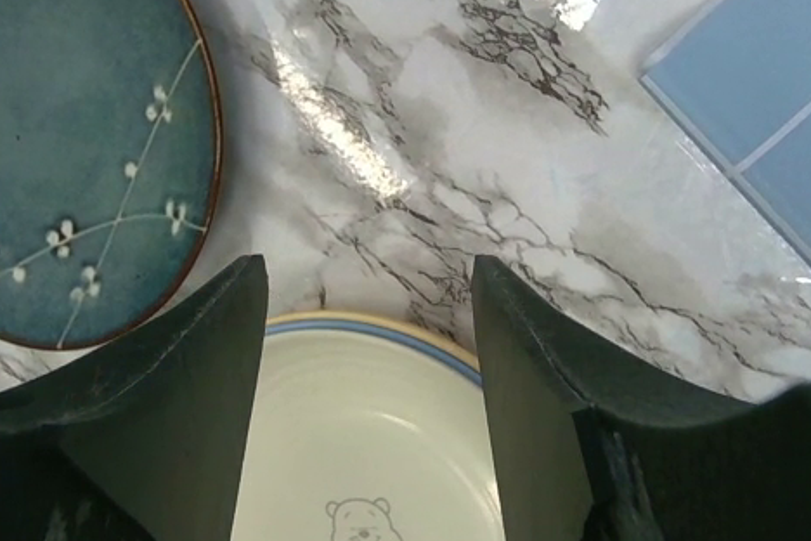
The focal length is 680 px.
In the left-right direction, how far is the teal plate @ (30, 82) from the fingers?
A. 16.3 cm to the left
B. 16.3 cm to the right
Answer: A
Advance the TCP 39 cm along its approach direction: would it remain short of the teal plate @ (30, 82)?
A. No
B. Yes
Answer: A
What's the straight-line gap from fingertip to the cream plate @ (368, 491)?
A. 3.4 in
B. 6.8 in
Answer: B
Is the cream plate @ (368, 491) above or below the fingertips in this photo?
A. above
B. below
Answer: B
